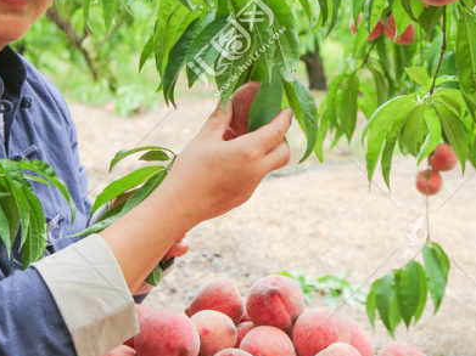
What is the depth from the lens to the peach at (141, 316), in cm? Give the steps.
Edges: (146, 304), (124, 344)
True size across the view ≈ 6.4 cm
Apparent size = √((146 - 124)² + (344 - 304)²) = 46 px
Focal length ≈ 890 px
Distance from the camera = focal length × true size / apparent size = 890 × 6.4 / 46 = 123.8 cm
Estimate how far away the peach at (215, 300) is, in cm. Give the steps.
Edges: (186, 310), (244, 310)
True size across the view ≈ 8.5 cm
Apparent size = 244 - 186 = 58 px
Distance from the camera = focal length × true size / apparent size = 890 × 8.5 / 58 = 130.4 cm
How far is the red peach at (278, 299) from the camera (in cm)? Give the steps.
Edges: (245, 303), (304, 303)
True size across the view ≈ 8.3 cm
Apparent size = 304 - 245 = 59 px
Distance from the camera = focal length × true size / apparent size = 890 × 8.3 / 59 = 125.2 cm
